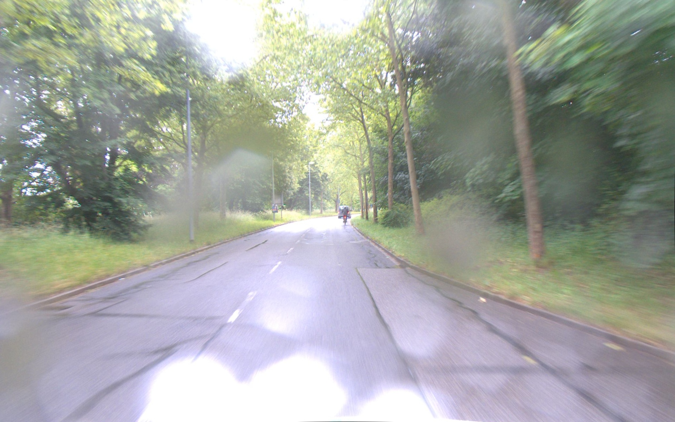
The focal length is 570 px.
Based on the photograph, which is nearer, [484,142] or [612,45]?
[612,45]

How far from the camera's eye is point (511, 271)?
10726 mm

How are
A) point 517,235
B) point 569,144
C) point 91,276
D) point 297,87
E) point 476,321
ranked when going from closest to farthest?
point 476,321, point 91,276, point 569,144, point 517,235, point 297,87

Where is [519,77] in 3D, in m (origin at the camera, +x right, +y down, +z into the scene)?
(3.42, -2.41, 10.98)

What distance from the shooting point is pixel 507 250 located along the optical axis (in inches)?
550

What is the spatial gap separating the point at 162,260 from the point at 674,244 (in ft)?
43.5

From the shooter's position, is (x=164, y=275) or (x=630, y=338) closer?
(x=630, y=338)

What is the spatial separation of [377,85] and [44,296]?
29992 mm

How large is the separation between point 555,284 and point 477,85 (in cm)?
910

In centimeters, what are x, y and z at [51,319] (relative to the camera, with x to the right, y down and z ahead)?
(-455, 167, 885)

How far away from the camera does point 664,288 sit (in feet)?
26.6

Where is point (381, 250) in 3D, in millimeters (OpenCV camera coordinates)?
(1469, 1572, 21882)

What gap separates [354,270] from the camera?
1477cm

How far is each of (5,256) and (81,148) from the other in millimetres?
7738

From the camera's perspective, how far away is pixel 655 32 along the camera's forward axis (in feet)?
18.3

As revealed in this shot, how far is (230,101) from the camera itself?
112ft

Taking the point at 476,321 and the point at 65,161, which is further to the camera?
the point at 65,161

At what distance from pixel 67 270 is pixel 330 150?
5321cm

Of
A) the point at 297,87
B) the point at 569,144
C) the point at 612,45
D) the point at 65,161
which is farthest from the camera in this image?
the point at 297,87

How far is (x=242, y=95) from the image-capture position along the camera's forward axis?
31.7 m

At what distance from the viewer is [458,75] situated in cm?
1739

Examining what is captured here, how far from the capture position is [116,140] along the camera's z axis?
24.2 m

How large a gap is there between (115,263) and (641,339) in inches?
492
